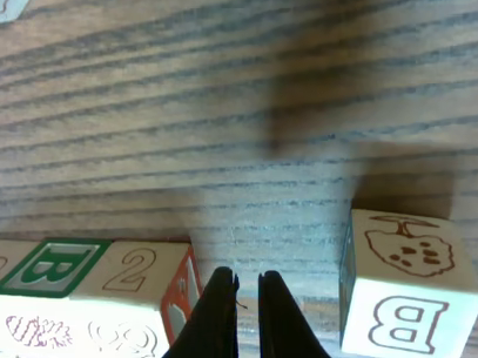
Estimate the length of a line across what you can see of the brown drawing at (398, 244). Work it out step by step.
True size ≈ 2.2 cm
Edges: (366, 238), (452, 254)
Size in pixels = √((452 - 366)² + (254 - 238)²) = 87 px
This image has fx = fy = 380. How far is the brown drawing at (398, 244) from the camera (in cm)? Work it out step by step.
Distance from the camera = focal length · true size / size in pixels = 380 · 2.2 / 87 = 9.6 cm
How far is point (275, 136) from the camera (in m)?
0.11
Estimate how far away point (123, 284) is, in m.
0.12
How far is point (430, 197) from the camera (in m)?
0.11
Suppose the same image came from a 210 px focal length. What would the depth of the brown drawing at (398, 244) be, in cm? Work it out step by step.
Distance from the camera = focal length · true size / size in pixels = 210 · 2.2 / 87 = 5.3 cm
